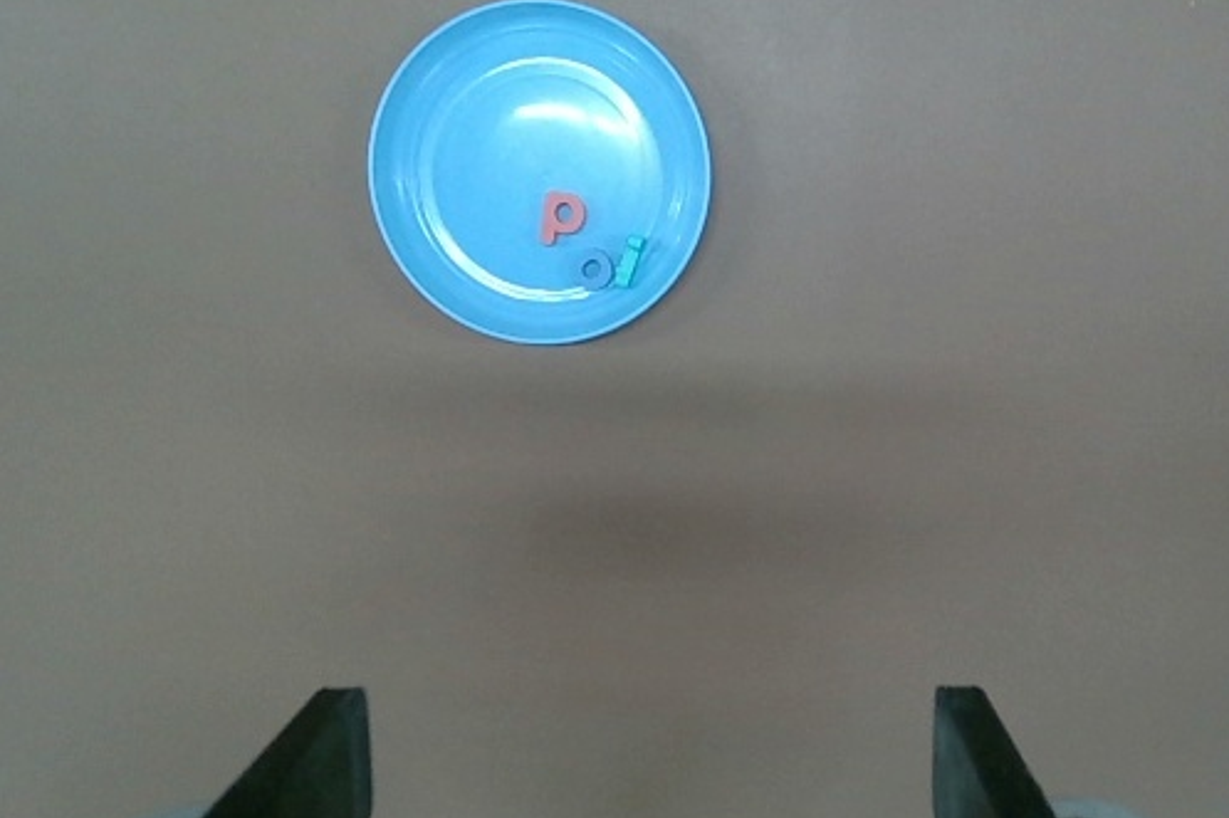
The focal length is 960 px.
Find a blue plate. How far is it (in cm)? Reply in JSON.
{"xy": [473, 114], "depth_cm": 56.5}
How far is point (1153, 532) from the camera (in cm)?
61.6
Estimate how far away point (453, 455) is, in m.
0.60
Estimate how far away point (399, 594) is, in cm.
61.8
